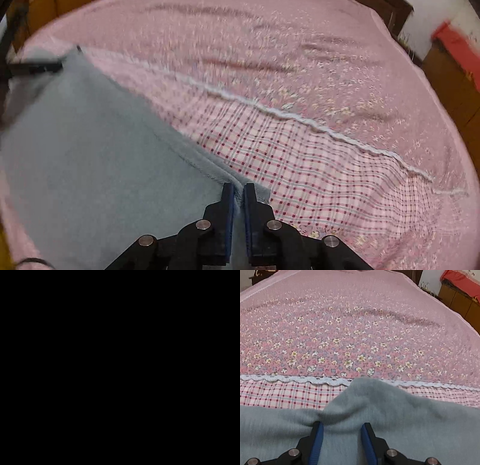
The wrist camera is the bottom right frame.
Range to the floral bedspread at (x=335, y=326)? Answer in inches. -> about 8.7 in
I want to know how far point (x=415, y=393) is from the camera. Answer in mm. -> about 154 mm
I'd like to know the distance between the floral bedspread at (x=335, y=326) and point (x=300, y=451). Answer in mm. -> about 195 mm
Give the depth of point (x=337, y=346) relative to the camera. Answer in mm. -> about 184 mm
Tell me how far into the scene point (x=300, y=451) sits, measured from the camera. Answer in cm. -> about 6.4 cm
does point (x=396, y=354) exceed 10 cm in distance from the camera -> yes
